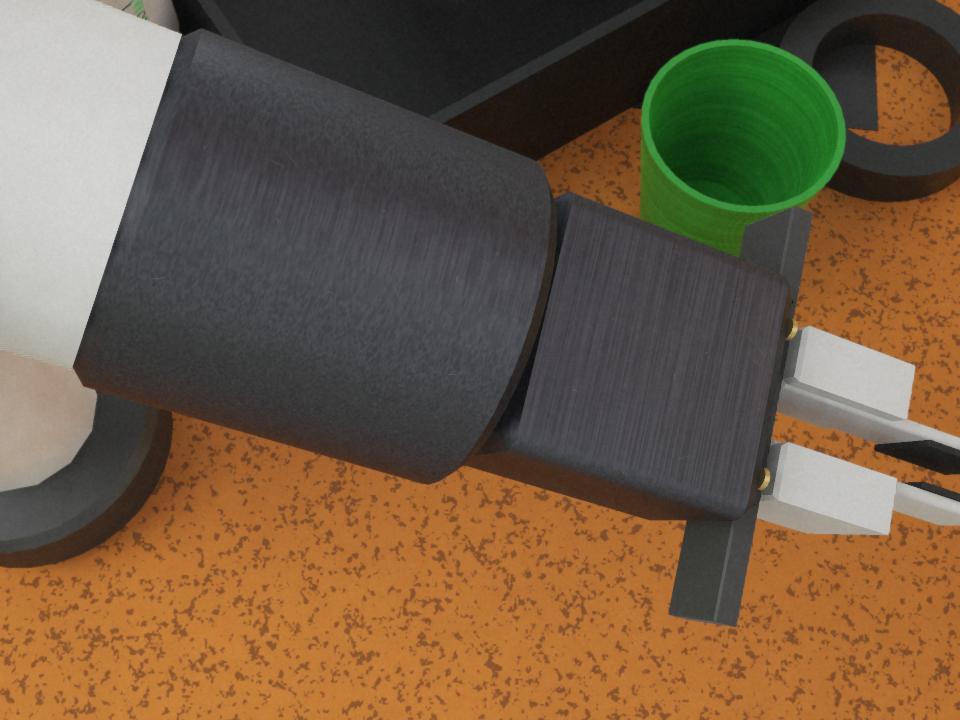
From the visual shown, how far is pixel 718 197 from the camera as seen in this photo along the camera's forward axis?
1.817 ft

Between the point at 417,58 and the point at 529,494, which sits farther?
the point at 417,58

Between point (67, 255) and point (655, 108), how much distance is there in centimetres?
33.7

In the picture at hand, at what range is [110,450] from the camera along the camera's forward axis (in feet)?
1.54

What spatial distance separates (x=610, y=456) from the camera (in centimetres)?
23.0

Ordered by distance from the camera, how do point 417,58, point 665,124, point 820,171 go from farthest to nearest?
point 417,58
point 665,124
point 820,171

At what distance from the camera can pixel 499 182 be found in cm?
21.9

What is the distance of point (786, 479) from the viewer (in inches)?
9.97

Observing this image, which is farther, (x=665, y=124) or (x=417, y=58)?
(x=417, y=58)

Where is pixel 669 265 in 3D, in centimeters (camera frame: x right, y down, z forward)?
(3.9, -2.0, 24.1)

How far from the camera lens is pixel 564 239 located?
0.23m

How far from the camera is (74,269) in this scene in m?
0.19

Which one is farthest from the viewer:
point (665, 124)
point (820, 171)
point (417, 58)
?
point (417, 58)

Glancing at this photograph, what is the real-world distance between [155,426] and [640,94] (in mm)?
280

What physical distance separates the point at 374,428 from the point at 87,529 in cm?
28.9

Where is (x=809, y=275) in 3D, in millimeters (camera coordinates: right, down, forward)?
(154, -40, 544)

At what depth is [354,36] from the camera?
0.59m

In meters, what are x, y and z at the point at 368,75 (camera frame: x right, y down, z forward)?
(-0.055, -0.142, 0.577)

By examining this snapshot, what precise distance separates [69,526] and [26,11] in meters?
0.30

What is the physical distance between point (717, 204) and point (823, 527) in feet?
0.68

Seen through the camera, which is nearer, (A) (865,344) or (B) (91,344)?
(B) (91,344)

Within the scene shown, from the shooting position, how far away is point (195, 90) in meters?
0.20

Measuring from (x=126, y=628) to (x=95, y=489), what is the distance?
61 mm
